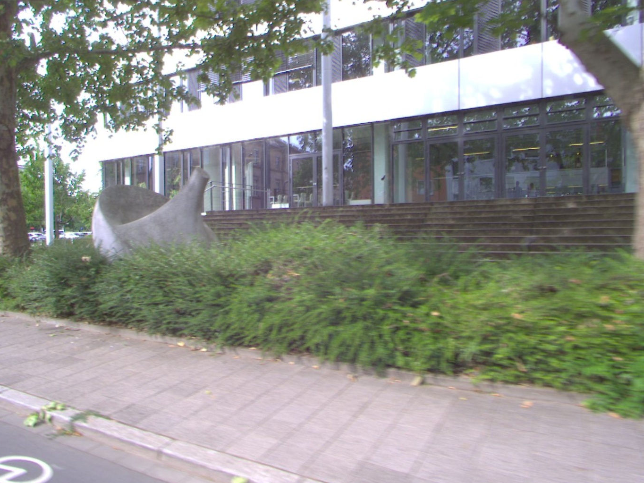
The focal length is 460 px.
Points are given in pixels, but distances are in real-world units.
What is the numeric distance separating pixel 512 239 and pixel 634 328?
6809 mm

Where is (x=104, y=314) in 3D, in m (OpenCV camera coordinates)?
(-3.18, 1.03, 6.47)

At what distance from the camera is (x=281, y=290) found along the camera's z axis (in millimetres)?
5238

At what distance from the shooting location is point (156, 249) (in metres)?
5.91

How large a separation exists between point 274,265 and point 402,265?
1596 mm

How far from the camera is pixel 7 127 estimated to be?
324 inches

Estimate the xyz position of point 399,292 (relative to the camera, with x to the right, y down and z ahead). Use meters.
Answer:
(0.73, 0.47, 4.60)

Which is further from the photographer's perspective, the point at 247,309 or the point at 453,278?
the point at 453,278

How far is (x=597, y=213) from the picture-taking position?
10859 millimetres

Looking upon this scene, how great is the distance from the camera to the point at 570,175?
153 ft

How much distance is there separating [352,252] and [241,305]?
1.41 m

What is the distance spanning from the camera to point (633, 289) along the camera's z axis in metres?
4.26

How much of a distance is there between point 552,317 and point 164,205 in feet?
23.3

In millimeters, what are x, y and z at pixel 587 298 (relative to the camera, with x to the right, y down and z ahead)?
(2263, 471, 4248)

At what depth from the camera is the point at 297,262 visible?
5477 mm

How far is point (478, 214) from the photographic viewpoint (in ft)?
39.1

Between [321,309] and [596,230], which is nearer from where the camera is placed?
[321,309]

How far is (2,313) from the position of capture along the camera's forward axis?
7.48 metres

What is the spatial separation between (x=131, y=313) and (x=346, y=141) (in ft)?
55.1

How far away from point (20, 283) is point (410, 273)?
21.0 feet

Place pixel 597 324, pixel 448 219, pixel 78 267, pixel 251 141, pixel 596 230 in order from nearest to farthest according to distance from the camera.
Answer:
1. pixel 597 324
2. pixel 78 267
3. pixel 596 230
4. pixel 448 219
5. pixel 251 141

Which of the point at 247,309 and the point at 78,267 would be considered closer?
the point at 247,309

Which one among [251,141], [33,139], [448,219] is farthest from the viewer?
[251,141]
